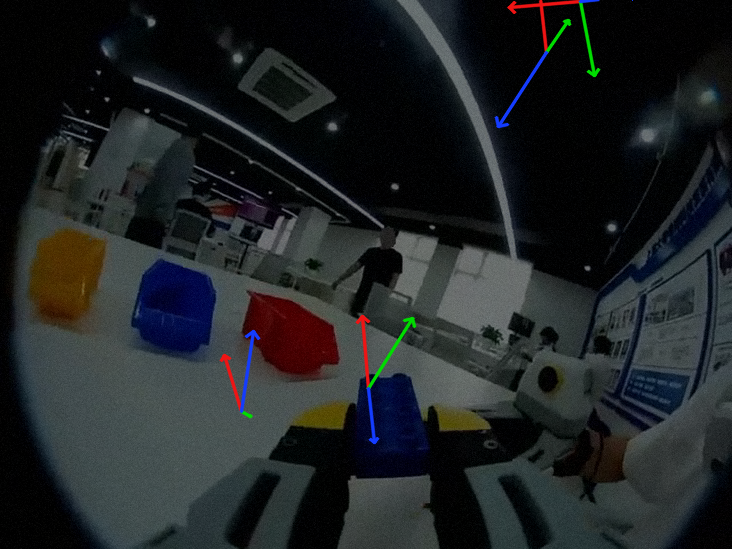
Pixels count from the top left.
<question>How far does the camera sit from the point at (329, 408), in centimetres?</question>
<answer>roughly 10.1 cm</answer>
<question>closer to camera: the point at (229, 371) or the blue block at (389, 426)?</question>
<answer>the blue block at (389, 426)</answer>
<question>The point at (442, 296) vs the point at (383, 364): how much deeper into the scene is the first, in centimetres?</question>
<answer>roughly 434.1 cm</answer>
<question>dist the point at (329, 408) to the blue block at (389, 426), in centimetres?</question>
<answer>roughly 2.8 cm</answer>
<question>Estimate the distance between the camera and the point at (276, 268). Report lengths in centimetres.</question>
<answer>roughly 274.1 cm</answer>
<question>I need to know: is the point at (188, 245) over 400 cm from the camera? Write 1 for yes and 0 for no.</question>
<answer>0</answer>
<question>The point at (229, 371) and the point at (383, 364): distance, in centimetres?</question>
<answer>roughly 39.8 cm</answer>
